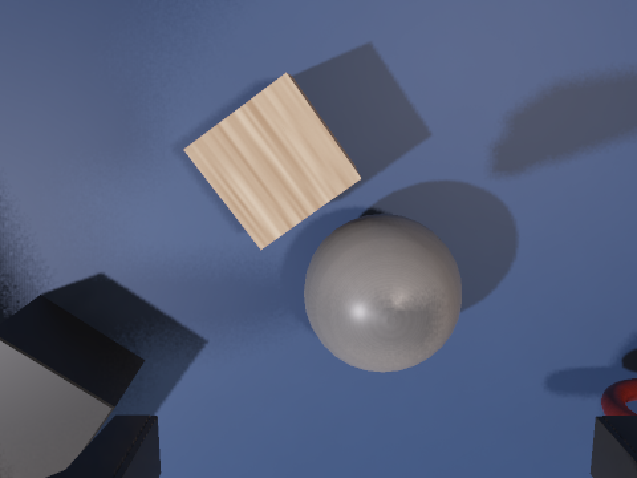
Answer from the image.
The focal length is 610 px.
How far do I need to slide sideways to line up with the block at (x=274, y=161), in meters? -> left by 0.03 meters
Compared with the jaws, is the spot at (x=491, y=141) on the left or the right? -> right
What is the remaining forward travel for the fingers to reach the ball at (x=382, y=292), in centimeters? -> about 10 centimeters
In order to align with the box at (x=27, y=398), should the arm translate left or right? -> left
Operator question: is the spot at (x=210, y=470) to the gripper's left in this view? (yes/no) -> yes
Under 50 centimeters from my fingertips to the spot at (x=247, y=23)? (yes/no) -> yes
